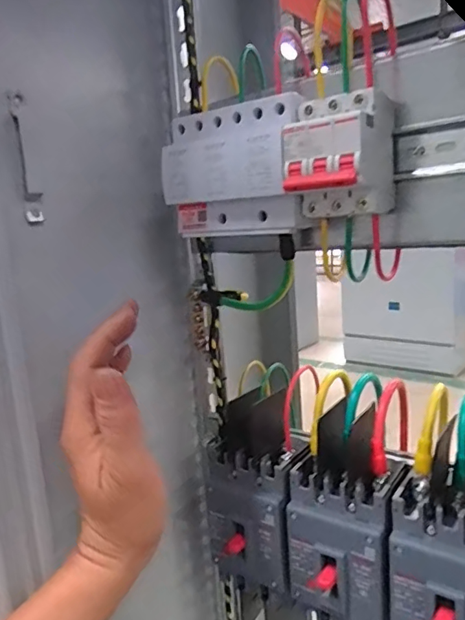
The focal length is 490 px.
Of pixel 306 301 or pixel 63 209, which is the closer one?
pixel 63 209

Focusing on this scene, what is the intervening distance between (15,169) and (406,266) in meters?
2.606

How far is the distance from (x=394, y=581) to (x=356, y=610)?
4.6cm

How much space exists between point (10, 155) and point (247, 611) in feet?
1.432

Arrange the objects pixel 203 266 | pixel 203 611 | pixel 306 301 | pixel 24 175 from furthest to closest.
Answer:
pixel 306 301, pixel 203 611, pixel 203 266, pixel 24 175

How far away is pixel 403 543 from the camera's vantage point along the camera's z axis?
1.095 feet

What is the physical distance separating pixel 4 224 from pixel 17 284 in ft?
0.144

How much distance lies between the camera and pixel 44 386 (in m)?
0.361

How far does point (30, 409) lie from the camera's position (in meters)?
0.353

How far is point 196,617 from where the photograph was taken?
540mm

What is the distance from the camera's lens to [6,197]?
0.324m

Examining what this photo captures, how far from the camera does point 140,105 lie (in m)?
0.479

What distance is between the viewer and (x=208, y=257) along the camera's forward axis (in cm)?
46.4

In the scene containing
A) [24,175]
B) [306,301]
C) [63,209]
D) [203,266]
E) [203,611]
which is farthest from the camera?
[306,301]

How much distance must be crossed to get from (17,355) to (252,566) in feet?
0.852

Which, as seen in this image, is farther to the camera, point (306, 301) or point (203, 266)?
point (306, 301)

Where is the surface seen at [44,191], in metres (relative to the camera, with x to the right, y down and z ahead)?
(-0.137, -0.087, 0.358)

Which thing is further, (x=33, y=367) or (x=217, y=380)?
(x=217, y=380)

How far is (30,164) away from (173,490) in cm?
33.5

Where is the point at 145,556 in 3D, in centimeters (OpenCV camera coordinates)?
(-5.6, 15.7, 31.4)

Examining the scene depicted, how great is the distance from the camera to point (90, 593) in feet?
0.984

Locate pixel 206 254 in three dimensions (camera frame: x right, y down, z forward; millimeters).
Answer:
(-24, -53, 464)

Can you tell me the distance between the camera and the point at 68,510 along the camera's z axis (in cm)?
35.9
